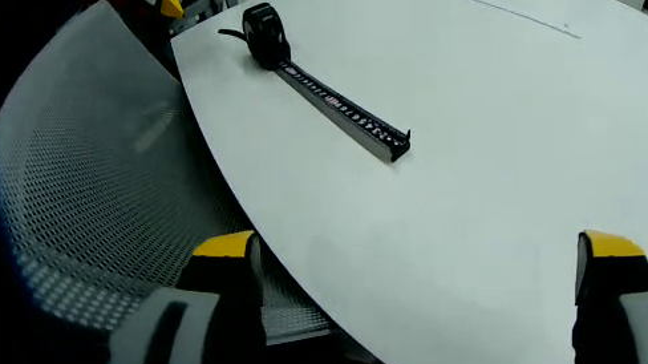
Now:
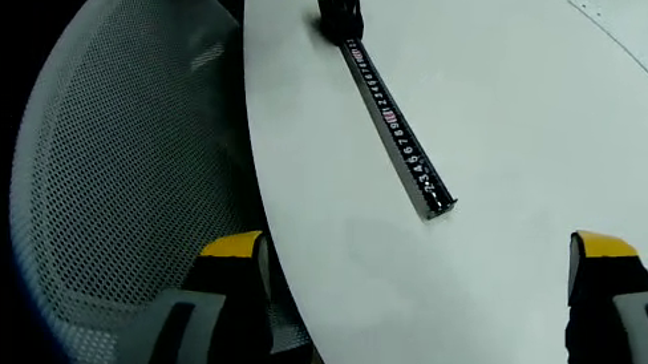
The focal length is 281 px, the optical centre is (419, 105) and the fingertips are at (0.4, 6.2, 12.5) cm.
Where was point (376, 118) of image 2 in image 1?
[322, 107]
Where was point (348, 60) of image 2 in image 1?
[284, 77]
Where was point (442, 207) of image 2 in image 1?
[400, 146]
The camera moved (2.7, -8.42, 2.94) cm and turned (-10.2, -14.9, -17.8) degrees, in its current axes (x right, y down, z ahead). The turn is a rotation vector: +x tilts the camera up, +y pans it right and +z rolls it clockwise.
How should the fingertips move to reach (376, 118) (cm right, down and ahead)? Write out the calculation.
In image 1: (322, 107)
Lens distortion: small
Corrected for the turn = (322, 107) rotated by (10.2, 14.9, 17.8) degrees = (408, 40)
Shift in y = 40 - 118 = -78 px
Pixels from centre = 40 - 105 = -65 px
Depth = (focal length × move down - pixels from centre × move ahead) / shift = (281 × (-8.42) - (-65) × 2.94) / (-78) = (-2366.02 - (-191.1)) / (-78) = -2174.92 / (-78) = 27.9 cm
Right of the camera = (x - centre x) × depth / focal length = (376 - 419) × 27.9 / 281 = -4.3 cm
Down from the camera = (y - centre y) × depth / focal length = (118 - 105) × 27.9 / 281 = 1.3 cm
From the fingertips = (right, down, depth) - fingertips = (-4.3, 1.3, 27.9) - (0.4, 6.2, 12.5) = (-4.7, -4.9, 15.4) cm
If I closed now, would that point be between the fingertips? no
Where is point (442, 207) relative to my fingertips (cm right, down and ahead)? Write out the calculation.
In image 1: (400, 146)
Lens distortion: small
Corrected for the turn = (400, 146) rotated by (10.2, 14.9, 17.8) degrees = (469, 100)
Shift in y = 100 - 207 = -107 px
Pixels from centre = 100 - 105 = -5 px
Depth = (focal length × move down - pixels from centre × move ahead) / shift = (281 × (-8.42) - (-5) × 2.94) / (-107) = (-2366.02 - (-14.7)) / (-107) = -2351.32 / (-107) = 22.0 cm
Right of the camera ≈ 1.9 cm
Down from the camera ≈ 8.4 cm
From the fingertips = (right, down, depth) - fingertips = (1.9, 8.4, 22.0) - (0.4, 6.2, 12.5) = (1.5, 2.2, 9.5) cm
If I closed now, would that point be between the fingertips? no
